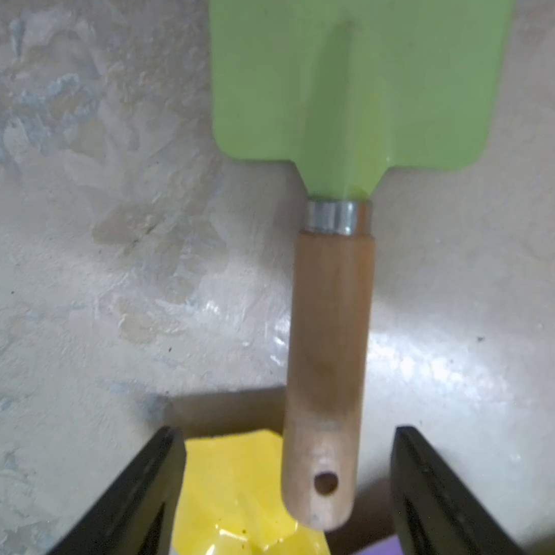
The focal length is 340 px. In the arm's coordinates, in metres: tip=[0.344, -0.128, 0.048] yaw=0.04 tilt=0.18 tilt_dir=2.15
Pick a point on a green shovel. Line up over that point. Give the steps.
Green shovel: pixel (350, 60)
Going straight down, the gripper lands at: (296, 371)
Offset right in the picture ≈ 0.015 m
Offset up in the picture ≈ 0.094 m
Picture right, in the arm's axes = (cos(yaw), sin(yaw)) = (cos(0.04), sin(0.04)) = (0.999, 0.040)
Picture up, in the arm's axes = (-sin(yaw), cos(yaw)) = (-0.040, 0.999)
Move = offset right · picture right + offset up · picture up = 0.015 · (0.999, 0.040) + 0.094 · (-0.040, 0.999) = (0.011, 0.095) m
Target = tip + move = (0.344, -0.128) + (0.011, 0.095) = (0.355, -0.033) m
Distance to move = √(0.011² + 0.095²) = 0.096 m
Lined up to begin with (within 0.02 m)? 0.096 ≥ 0.02, so no
